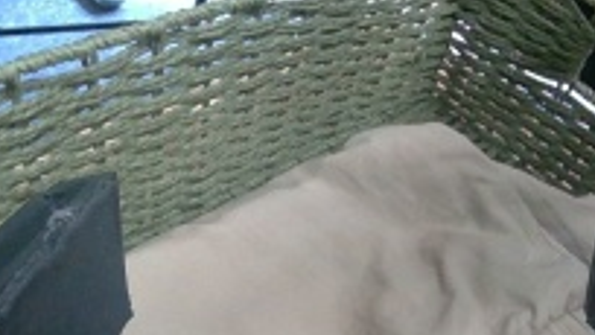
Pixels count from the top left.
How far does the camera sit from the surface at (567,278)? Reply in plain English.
It's about 27.7 centimeters away.
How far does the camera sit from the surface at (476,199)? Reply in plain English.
It's about 31.0 centimeters away.
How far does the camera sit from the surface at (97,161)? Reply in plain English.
It's about 26.5 centimeters away.
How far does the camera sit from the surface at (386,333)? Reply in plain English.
It's about 26.6 centimeters away.
